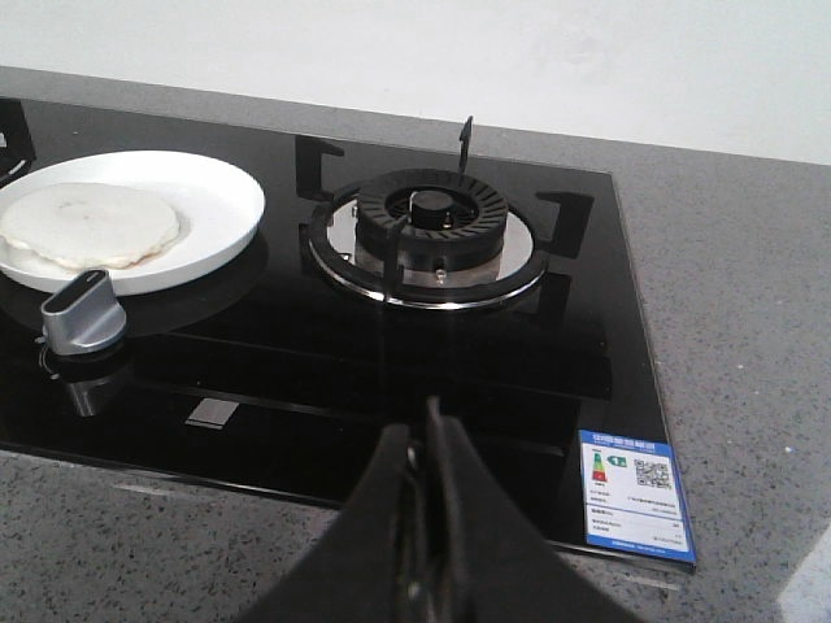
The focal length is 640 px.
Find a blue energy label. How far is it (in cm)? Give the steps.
Position in the image: (632, 493)
Edge pixels: (583, 501), (681, 494)
Size in pixels = sqrt((681 - 583)^2 + (501 - 494)^2) = 98 px
Real size ≈ 4.8 cm
Distance = focal length * real size / size in pixels = 640 * 4.8 / 98 = 31.3 cm
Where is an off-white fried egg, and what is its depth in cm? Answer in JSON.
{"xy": [90, 225], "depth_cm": 42.2}
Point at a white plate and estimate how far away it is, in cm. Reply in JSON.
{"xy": [223, 195], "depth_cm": 49.5}
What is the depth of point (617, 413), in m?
0.346
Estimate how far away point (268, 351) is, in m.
0.369
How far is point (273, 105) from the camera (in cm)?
71.2
